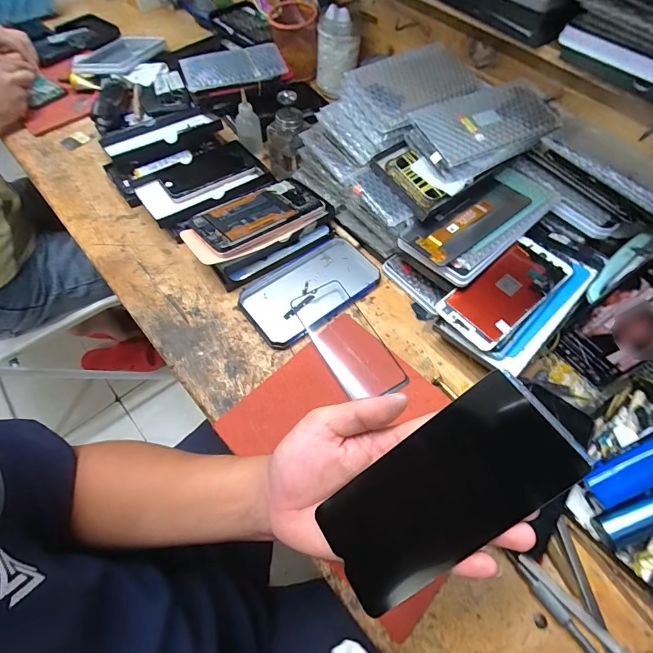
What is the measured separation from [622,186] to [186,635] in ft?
1.982

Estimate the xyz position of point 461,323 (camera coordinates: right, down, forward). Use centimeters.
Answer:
(14.9, -0.4, 42.2)

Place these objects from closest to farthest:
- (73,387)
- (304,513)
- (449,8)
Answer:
(304,513)
(449,8)
(73,387)

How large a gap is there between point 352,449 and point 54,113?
69.8 cm

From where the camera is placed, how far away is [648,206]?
1.326ft

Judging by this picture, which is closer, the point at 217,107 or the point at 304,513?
the point at 304,513

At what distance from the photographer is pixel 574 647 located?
0.324 meters

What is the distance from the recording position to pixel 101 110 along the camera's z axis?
58.0 cm

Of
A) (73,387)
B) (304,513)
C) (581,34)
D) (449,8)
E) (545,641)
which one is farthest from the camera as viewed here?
(73,387)

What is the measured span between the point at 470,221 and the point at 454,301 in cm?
9.5

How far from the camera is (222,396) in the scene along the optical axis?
0.422m

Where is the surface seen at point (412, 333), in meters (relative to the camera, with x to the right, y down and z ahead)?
(0.105, 0.009, 0.470)

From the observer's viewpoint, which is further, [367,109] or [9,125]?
[9,125]

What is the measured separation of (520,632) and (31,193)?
3.290 ft

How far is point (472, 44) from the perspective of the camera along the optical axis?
0.525 m

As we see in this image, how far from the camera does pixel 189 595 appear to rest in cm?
34.9

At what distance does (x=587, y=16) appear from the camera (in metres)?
0.361

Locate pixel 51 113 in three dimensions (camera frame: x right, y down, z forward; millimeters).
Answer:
(-432, -336, 602)

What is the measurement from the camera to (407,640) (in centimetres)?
32.1

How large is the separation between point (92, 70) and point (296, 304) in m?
0.523

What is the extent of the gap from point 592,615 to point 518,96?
0.535 metres

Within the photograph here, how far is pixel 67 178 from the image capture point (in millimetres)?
569

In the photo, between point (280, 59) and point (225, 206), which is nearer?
point (225, 206)
